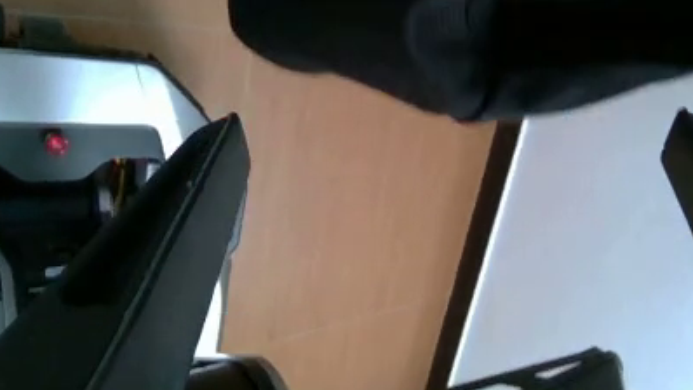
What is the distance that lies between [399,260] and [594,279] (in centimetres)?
53.5

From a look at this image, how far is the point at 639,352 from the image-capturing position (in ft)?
4.47

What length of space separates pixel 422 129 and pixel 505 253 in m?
0.49

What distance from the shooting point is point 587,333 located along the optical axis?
148.2 centimetres

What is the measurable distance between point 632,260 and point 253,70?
1.00 m

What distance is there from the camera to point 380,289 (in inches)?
64.83

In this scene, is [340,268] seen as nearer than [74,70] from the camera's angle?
No

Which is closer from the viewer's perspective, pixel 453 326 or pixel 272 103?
pixel 272 103

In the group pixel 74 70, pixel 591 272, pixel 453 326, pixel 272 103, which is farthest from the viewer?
pixel 453 326

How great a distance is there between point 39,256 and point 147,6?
1.499 feet

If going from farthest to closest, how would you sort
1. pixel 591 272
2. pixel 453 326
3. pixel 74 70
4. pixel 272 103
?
pixel 453 326 → pixel 591 272 → pixel 272 103 → pixel 74 70

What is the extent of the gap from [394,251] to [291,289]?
0.32m

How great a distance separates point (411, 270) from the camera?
66.68 inches

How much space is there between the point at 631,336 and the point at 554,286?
244 millimetres

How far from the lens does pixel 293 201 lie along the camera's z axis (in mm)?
1367

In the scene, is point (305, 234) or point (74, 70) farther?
point (305, 234)

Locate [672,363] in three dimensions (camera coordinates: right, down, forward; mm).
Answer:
(773, 401, 1292)

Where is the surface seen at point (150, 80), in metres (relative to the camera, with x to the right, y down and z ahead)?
(-0.278, -0.165, 0.853)

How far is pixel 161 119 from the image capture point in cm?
88.8

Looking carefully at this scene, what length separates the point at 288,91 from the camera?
1244 mm

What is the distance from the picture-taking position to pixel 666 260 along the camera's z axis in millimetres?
1282

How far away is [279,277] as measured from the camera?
143.8 centimetres

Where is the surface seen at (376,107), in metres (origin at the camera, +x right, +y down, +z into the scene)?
(0.077, -0.214, 1.385)
